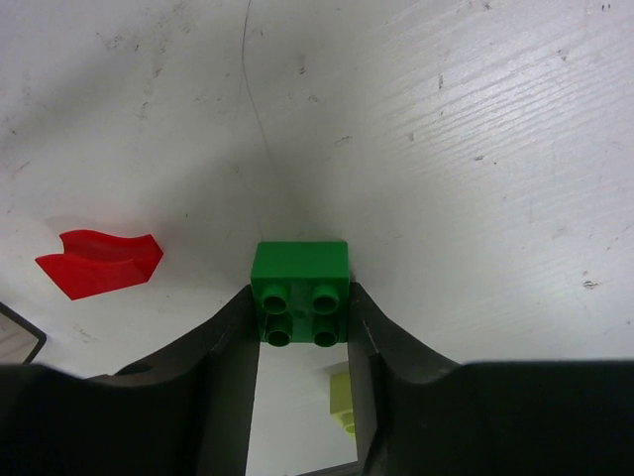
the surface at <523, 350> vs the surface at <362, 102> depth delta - 2 in
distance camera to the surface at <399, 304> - 6 in
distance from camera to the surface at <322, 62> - 4 in
